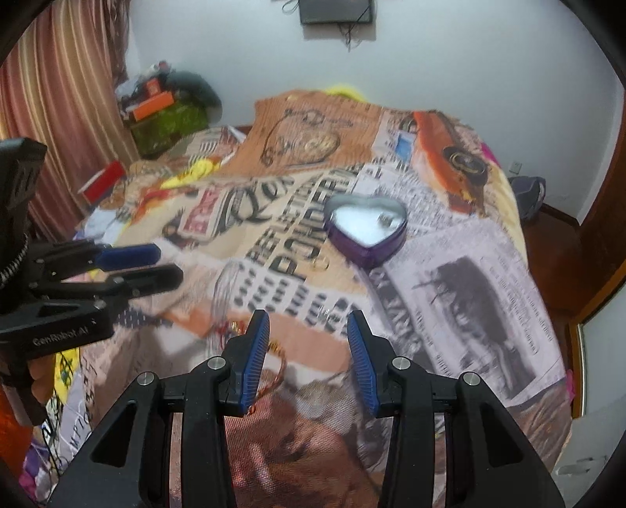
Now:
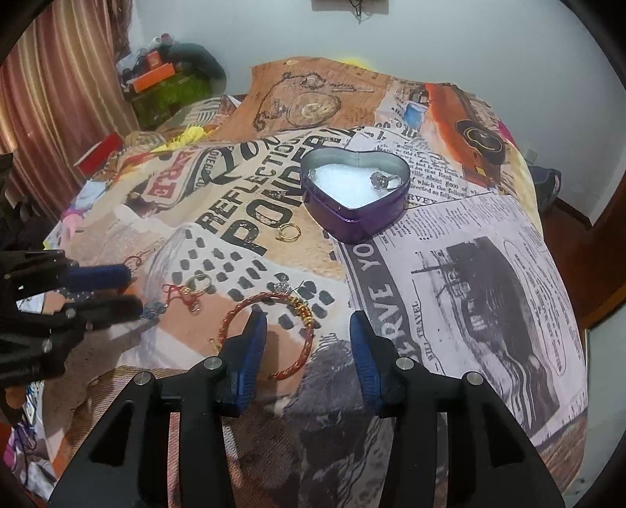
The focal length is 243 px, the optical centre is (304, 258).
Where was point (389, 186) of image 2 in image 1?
[392, 225]
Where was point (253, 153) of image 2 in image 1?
[273, 193]
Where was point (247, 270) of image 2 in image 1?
[294, 293]
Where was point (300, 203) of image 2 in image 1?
[324, 240]
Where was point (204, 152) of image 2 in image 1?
[230, 192]
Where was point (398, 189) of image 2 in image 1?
[398, 228]
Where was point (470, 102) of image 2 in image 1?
[455, 128]
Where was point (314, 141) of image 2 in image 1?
[327, 184]
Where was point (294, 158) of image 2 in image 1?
[312, 201]
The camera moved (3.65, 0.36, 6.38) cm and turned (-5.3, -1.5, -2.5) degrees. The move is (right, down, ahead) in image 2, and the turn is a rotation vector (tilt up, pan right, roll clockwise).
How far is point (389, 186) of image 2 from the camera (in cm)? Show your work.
Same point in image 1: (392, 225)
Lens distortion: too large to triangulate
Estimated depth ~ 18.1 cm
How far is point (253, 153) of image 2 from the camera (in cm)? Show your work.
Same point in image 1: (273, 193)
Lens distortion: too large to triangulate
Estimated depth ~ 32.0 cm
